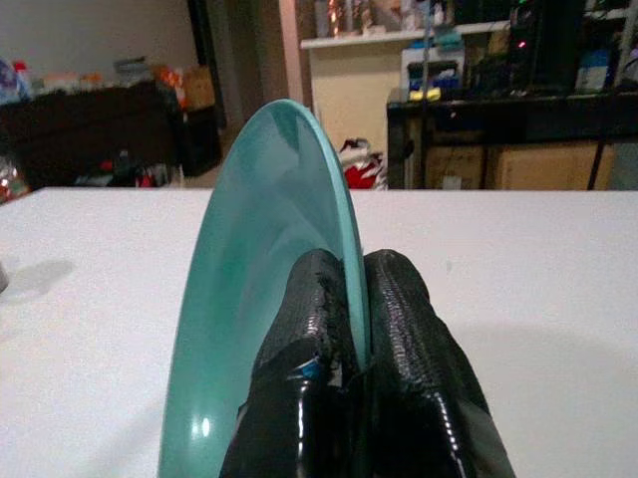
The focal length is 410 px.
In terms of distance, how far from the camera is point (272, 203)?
0.174m

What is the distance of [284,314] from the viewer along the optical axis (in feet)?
0.233

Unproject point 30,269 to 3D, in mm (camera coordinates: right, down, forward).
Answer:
(-407, 44, 568)

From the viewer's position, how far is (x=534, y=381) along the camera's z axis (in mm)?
303

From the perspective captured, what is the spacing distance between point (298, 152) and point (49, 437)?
0.302 metres

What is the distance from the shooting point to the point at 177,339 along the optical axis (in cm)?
21.9

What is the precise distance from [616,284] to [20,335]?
0.617 m

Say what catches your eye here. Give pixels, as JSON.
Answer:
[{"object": "dark sideboard", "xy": [101, 123]}]

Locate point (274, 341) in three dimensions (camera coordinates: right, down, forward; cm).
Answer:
(-0.7, 1.7, 6.7)

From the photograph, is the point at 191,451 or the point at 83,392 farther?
the point at 83,392

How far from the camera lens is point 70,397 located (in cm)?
33.3

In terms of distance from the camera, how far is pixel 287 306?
7.3 cm

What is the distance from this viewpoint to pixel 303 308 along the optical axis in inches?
2.73

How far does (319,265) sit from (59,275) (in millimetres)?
583

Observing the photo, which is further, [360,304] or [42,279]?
[42,279]

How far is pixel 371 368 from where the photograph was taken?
0.066 metres

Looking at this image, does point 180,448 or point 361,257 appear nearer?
point 361,257
